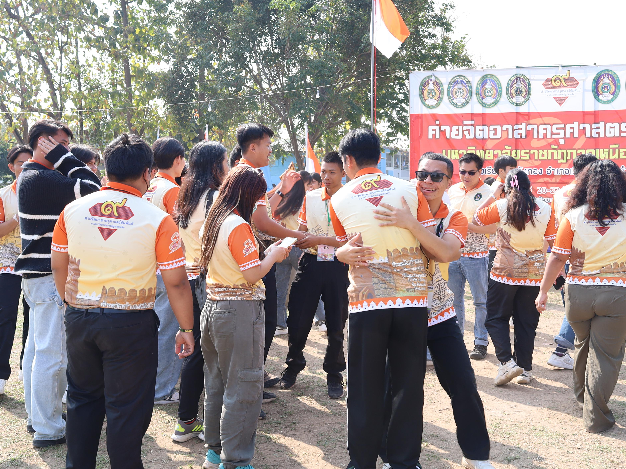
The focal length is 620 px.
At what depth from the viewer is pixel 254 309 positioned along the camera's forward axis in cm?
354

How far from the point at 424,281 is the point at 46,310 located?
2.49 m

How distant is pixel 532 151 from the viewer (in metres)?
9.69

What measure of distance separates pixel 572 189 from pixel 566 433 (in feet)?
5.59

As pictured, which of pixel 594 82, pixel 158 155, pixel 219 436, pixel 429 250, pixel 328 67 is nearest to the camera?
pixel 429 250

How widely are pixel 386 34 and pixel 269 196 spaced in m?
5.30

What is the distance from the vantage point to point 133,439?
10.9 ft

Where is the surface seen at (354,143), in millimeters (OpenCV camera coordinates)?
(226, -487, 3281)

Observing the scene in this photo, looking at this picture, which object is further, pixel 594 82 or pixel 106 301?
pixel 594 82

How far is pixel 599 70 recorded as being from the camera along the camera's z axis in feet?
30.1

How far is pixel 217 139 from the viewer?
78.2 ft

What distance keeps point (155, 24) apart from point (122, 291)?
68.5 ft

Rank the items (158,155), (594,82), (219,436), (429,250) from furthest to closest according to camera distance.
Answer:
1. (594,82)
2. (158,155)
3. (219,436)
4. (429,250)

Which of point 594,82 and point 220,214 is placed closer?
point 220,214

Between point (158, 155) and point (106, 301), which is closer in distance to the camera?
point (106, 301)

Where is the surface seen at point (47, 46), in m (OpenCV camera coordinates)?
(-9.36, -6.71, 22.68)

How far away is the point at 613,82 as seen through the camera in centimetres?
913

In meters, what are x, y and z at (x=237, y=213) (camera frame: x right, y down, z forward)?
(-0.42, -0.12, 3.52)

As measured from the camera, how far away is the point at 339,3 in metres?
19.6

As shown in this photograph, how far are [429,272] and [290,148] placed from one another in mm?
21310

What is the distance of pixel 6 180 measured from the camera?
4650 centimetres

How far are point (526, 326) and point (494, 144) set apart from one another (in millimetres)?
5459

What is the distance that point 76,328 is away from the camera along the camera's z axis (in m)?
3.26
